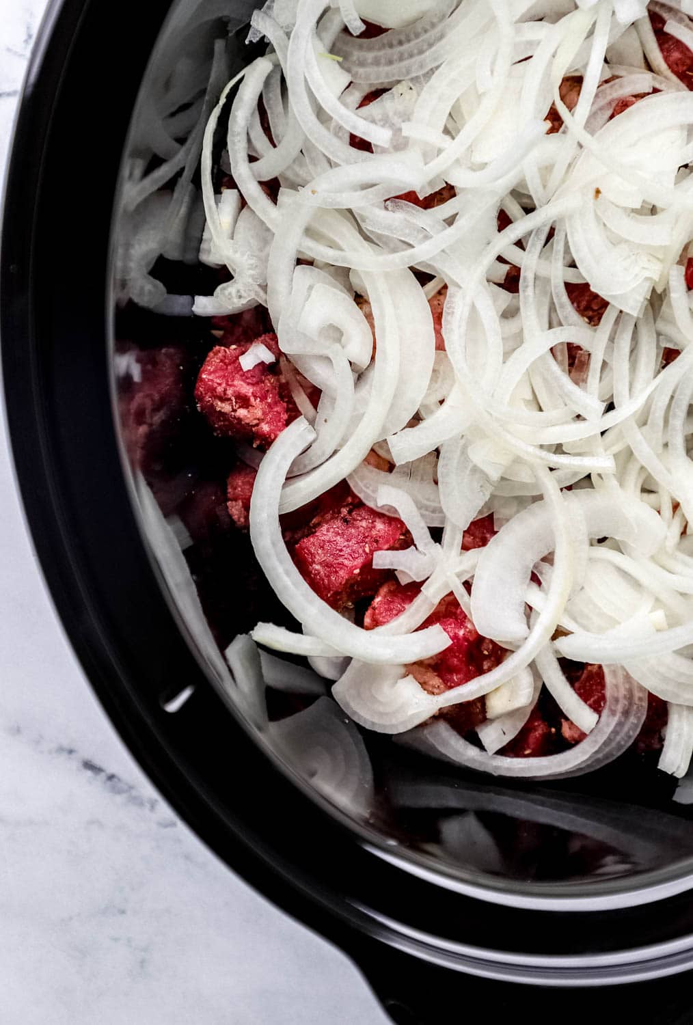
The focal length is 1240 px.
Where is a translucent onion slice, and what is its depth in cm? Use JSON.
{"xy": [549, 764], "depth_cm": 33.5}
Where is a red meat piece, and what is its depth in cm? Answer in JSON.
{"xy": [456, 627], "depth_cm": 33.4}
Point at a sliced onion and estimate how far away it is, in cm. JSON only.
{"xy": [295, 581], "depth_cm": 32.9}
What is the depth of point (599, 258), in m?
0.321
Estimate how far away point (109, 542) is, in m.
0.305
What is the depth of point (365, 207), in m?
0.321
